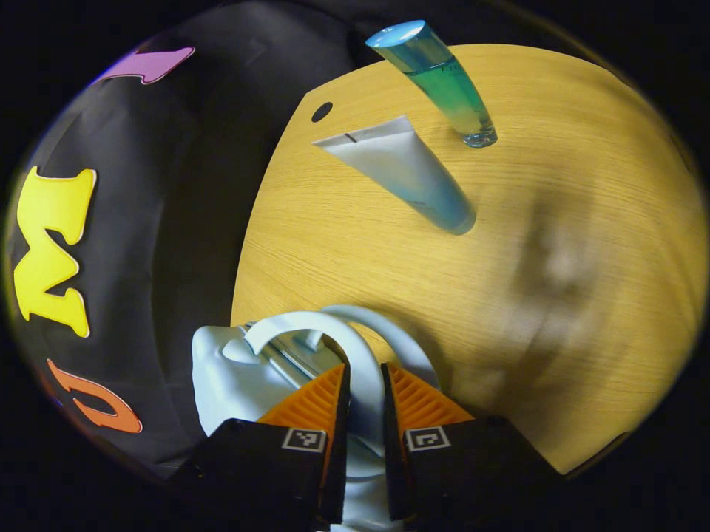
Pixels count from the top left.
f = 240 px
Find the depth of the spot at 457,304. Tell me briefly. Relative to the camera, the spot at 457,304 sits at a depth of 0.172 meters.
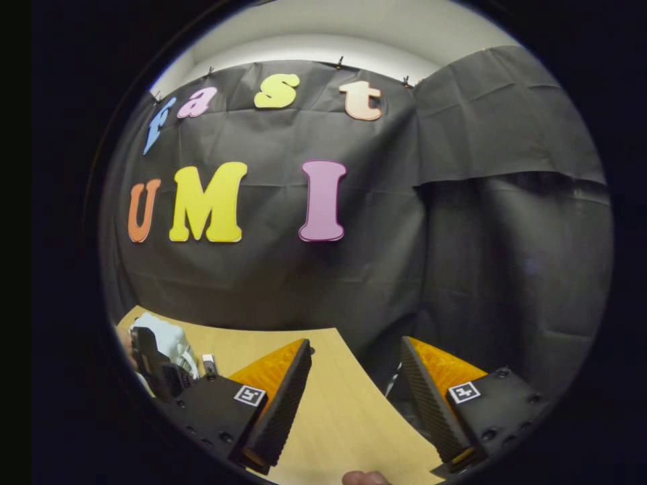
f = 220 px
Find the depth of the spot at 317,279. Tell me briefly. Relative to the camera, the spot at 317,279 sits at a depth of 0.791 meters.
